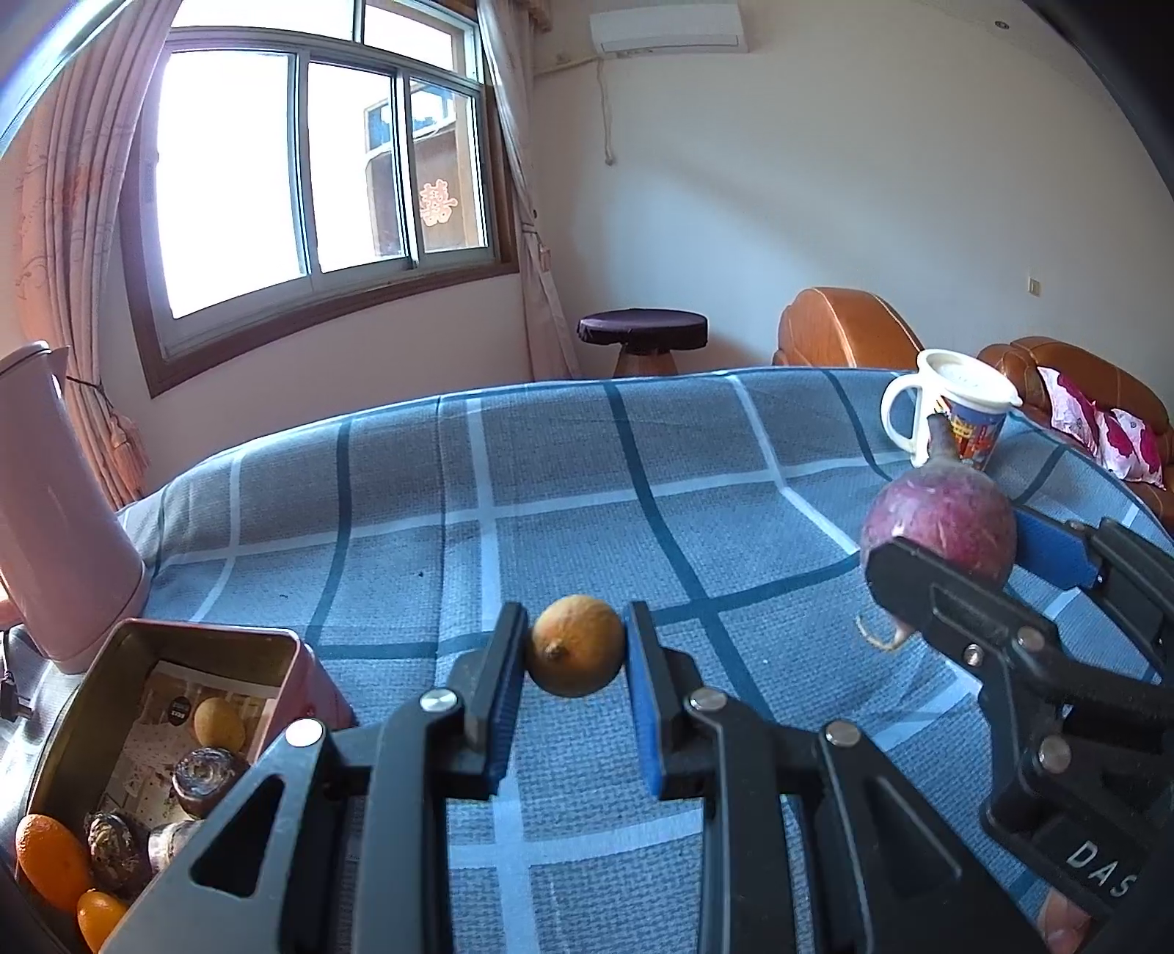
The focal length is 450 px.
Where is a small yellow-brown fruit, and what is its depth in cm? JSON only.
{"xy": [578, 646], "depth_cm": 10.1}
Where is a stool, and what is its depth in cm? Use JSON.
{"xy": [643, 331], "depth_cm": 180.0}
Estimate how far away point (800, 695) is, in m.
0.161
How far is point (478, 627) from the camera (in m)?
0.207
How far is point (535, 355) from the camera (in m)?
2.283
